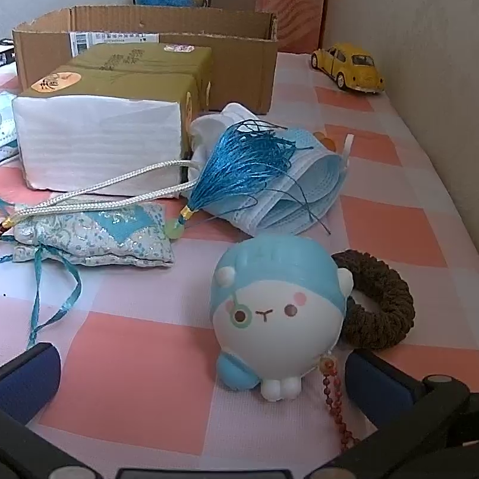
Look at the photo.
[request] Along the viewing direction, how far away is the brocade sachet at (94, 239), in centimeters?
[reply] 19 centimeters or so.
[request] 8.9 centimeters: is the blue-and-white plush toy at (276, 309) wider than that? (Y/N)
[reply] N
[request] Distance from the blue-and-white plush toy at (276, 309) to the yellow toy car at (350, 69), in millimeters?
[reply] That's roughly 380 millimeters.
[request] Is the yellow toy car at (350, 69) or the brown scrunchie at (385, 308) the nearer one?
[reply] The brown scrunchie, it seems.
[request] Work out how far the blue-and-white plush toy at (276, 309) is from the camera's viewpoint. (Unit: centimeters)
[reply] 13 centimeters from the camera.
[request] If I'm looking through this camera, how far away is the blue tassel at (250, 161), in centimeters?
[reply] Looks like 20 centimeters.
